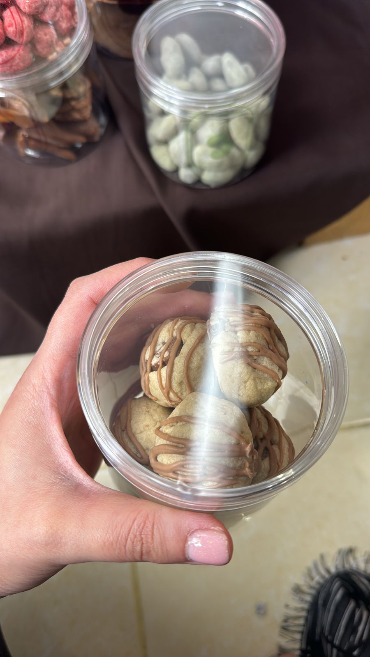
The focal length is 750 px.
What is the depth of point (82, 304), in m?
0.312
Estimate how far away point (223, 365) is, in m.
0.268
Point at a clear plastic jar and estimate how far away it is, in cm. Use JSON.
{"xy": [200, 297], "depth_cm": 29.8}
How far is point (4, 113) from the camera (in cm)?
35.1
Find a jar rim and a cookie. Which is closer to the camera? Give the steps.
Jar rim: pixel (262, 287), depth ≈ 29.0 cm
Cookie: pixel (205, 445), depth ≈ 25.5 cm
Compare the depths: 25.5 < 29.0
Closer: cookie
